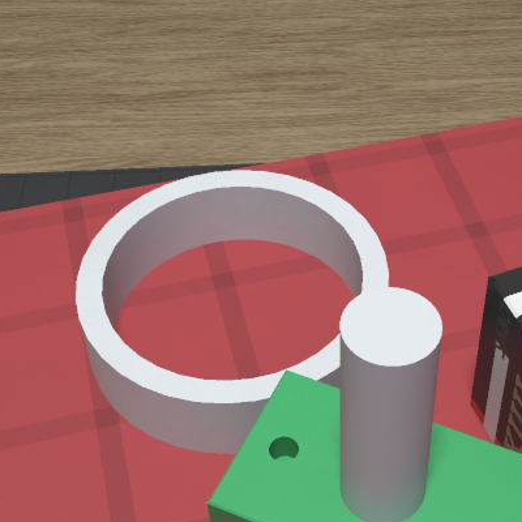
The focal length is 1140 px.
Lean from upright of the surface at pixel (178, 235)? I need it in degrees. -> 0 degrees
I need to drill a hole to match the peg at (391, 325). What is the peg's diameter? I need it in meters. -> 0.020 m
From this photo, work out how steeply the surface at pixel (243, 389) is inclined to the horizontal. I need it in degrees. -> 0 degrees
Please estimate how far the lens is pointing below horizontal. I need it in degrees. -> 47 degrees
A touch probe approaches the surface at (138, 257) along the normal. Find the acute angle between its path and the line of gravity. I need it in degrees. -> 90 degrees
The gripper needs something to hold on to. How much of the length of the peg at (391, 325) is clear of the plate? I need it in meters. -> 0.058 m
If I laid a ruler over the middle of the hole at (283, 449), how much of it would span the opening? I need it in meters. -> 0.007 m
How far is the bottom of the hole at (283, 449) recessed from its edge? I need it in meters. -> 0.008 m
